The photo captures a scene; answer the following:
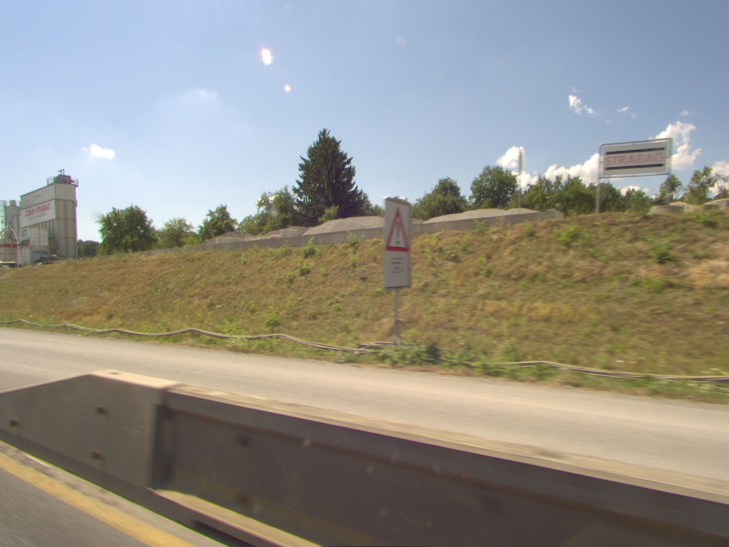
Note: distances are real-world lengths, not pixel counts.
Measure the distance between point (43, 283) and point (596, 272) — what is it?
32.5 metres

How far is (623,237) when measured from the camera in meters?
13.3

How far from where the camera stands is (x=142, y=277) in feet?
79.4

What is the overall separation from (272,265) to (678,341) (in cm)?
1526

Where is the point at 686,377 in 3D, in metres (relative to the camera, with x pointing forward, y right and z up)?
(6.96, 5.12, -1.58)

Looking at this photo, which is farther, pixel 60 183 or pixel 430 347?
pixel 60 183

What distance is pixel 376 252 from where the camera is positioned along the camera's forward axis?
17.5 m

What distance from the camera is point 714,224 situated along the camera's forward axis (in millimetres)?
12818

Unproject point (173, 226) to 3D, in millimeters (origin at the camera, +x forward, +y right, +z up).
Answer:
(79568, -33519, 7998)

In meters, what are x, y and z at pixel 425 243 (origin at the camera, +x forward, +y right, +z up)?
(16.89, 2.33, 1.09)

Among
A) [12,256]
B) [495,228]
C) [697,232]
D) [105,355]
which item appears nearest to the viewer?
[105,355]

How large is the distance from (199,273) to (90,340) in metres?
8.98

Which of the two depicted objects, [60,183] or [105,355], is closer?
[105,355]

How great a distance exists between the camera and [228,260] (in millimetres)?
22273

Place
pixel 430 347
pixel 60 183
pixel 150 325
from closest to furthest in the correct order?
pixel 430 347 < pixel 150 325 < pixel 60 183

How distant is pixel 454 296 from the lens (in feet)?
44.0

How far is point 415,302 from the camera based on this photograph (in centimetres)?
1383

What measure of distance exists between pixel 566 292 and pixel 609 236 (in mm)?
3002

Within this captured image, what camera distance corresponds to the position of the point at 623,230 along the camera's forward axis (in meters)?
13.5

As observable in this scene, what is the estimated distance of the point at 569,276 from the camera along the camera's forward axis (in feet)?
41.0

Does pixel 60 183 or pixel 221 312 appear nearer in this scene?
pixel 221 312

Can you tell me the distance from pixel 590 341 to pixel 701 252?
491cm

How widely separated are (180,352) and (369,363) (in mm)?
4679
